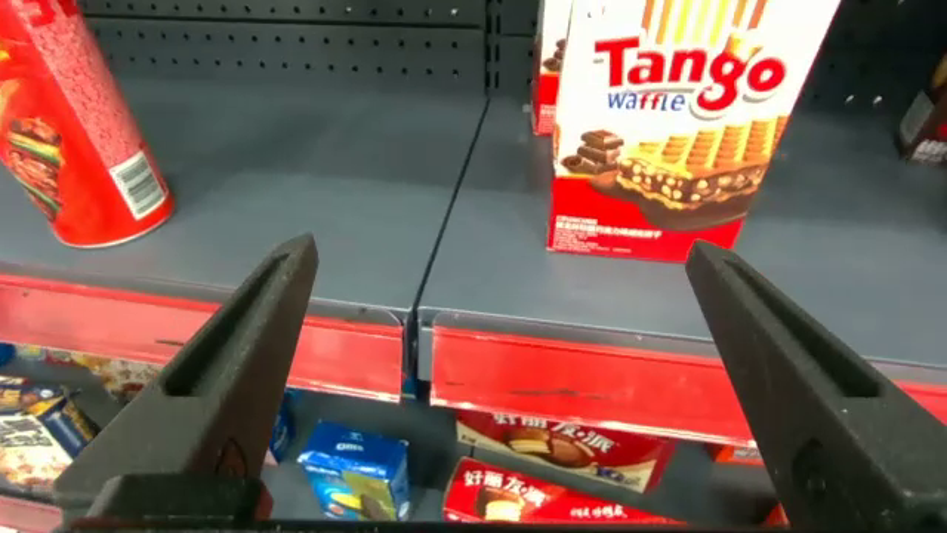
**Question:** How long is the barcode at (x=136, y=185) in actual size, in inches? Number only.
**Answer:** 1.2

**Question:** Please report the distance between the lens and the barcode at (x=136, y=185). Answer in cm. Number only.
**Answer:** 29.0

